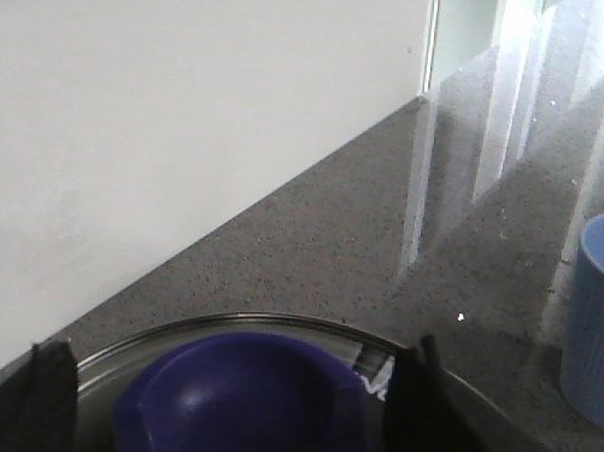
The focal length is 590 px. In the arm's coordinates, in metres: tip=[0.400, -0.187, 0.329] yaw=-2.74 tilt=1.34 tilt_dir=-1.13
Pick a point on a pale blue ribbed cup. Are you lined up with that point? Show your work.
Pale blue ribbed cup: pixel (592, 350)
Where the gripper would land if lowered straight down: (242, 446)
Offset right in the picture ≈ 0.176 m
Offset up in the picture ≈ 0.149 m
Picture right, in the arm's axes = (cos(yaw), sin(yaw)) = (cos(-2.74), sin(-2.74)) = (-0.920, -0.391)
Picture up, in the arm's axes = (-sin(yaw), cos(yaw)) = (0.391, -0.920)
Move = offset right × picture right + offset up × picture up = 0.176 × (-0.920, -0.391) + 0.149 × (0.391, -0.920) = (-0.104, -0.206) m
Goal = tip + move = (0.400, -0.187) + (-0.104, -0.206) = (0.296, -0.393) m
Length of the move = √((-0.104)² + (-0.206)²) = 0.231 m
Lined up (within 0.02 m)? 0.231 ≥ 0.02, so no
